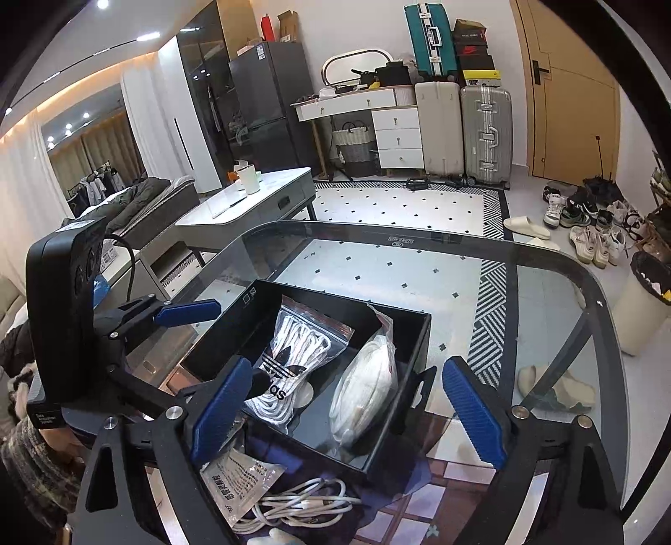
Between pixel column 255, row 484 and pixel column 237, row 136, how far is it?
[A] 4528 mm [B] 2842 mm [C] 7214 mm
B

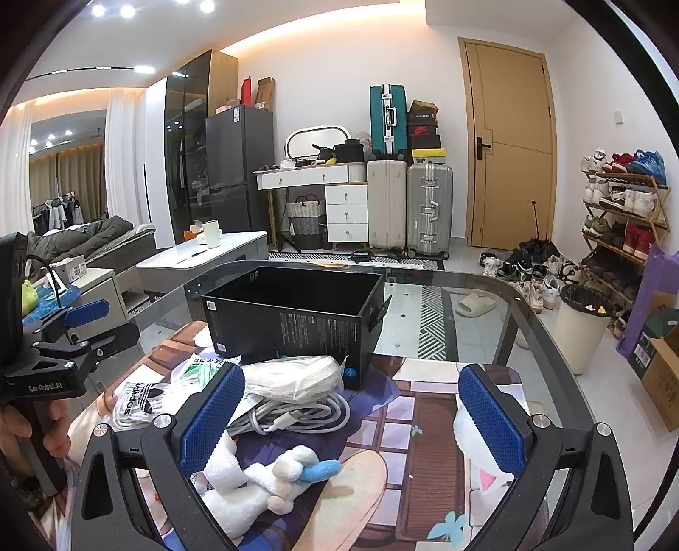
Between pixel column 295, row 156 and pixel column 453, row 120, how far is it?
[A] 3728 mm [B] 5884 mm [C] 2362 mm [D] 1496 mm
D

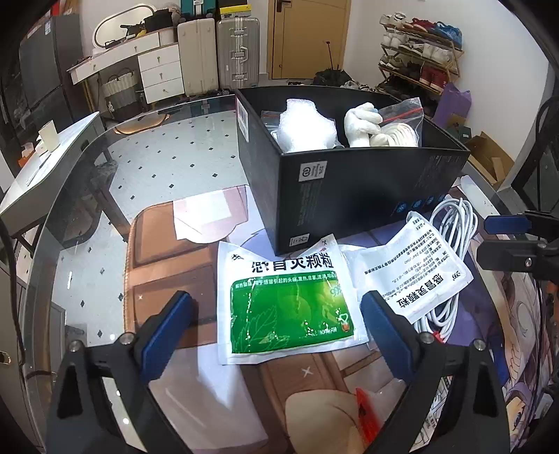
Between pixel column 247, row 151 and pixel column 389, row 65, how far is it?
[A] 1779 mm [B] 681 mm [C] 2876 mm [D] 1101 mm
A

